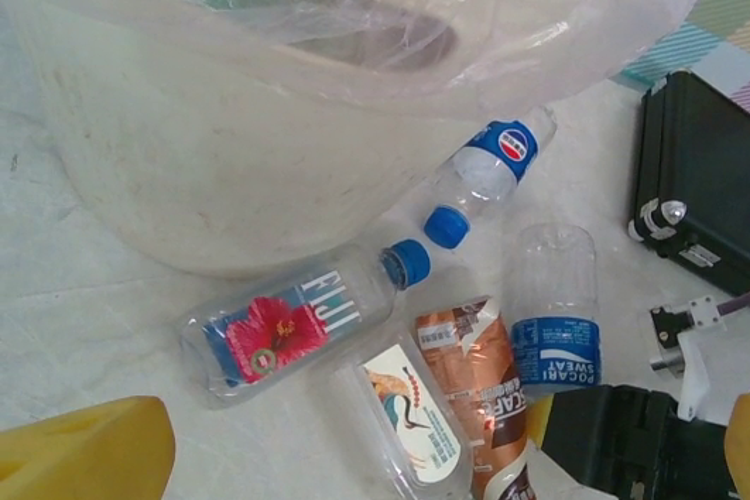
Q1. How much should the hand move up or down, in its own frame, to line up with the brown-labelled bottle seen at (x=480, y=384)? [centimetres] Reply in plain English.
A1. The TCP, moving up or down in the end effector's frame to center on the brown-labelled bottle seen at (x=480, y=384), needs to go 17.0 cm down.

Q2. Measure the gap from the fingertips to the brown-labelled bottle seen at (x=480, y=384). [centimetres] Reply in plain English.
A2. The brown-labelled bottle seen at (x=480, y=384) sits 25.9 cm from the gripper's fingertips.

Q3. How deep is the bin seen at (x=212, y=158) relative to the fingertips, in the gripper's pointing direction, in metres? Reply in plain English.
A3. Along the tool axis, the bin seen at (x=212, y=158) sits beyond the tool tip by 0.127 m.

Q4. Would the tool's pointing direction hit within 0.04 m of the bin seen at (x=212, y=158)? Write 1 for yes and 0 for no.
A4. 0

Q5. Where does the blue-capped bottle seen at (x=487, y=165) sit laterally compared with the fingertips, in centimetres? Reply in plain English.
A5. Taken left-right from the claw, the blue-capped bottle seen at (x=487, y=165) is located 3.4 cm to the right.

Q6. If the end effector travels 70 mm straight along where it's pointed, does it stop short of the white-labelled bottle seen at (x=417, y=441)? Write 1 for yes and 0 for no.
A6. 1

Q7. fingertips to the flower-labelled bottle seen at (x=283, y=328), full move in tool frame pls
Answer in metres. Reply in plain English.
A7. Using the gripper's own axes, the move from the fingertips to the flower-labelled bottle seen at (x=283, y=328) is 0.089 m to the left, 0.116 m down and 0.179 m forward.

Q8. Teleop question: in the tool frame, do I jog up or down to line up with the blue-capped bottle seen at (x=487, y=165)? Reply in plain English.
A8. To aim directly at the blue-capped bottle seen at (x=487, y=165), the end effector must shift, in its own frame, down.

